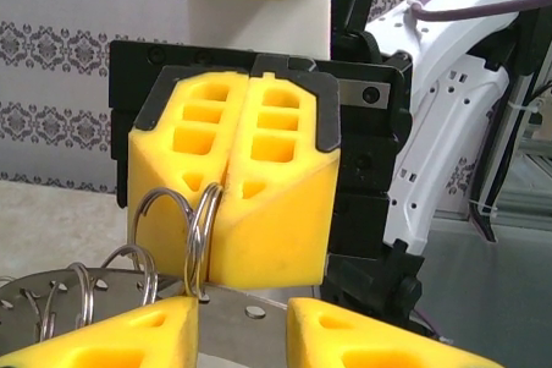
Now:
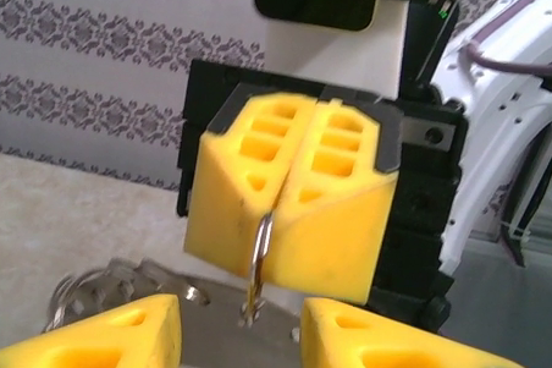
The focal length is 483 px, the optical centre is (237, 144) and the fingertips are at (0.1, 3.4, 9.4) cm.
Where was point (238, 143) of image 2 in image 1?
[170, 137]
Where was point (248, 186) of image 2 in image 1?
[185, 187]
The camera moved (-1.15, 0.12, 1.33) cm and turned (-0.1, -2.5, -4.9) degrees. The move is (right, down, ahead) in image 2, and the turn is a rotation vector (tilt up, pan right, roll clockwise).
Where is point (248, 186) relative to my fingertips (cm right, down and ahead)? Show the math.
Match in image 1: (185, 187)
Lens distortion: small
With the camera's turn undone = (185, 187) rotated by (0.1, 2.5, 4.9) degrees = (203, 182)
Parallax in x = 203 − 248 = -45 px
Pixels from centre = 203 − 237 = -34 px
Depth = (focal length × move right − pixels from centre × move ahead) ÷ parallax = (483 × (-1.15) − (-34) × 1.33) ÷ (-45) = (-555.45 − (-45.22)) ÷ (-45) = -510.23 ÷ (-45) = 11.3 cm
Right of the camera = (x − centre x) × depth ÷ focal length = (248 − 237) × 11.3 ÷ 483 = 0.3 cm
Down from the camera = (y − centre y) × depth ÷ focal length = (186 − 144) × 11.3 ÷ 483 = 1.0 cm
From the fingertips = (right, down, depth) − fingertips = (0.3, 1.0, 11.3) − (0.1, 3.4, 9.4) = (0.2, -2.4, 1.9) cm
Between the fingers? no
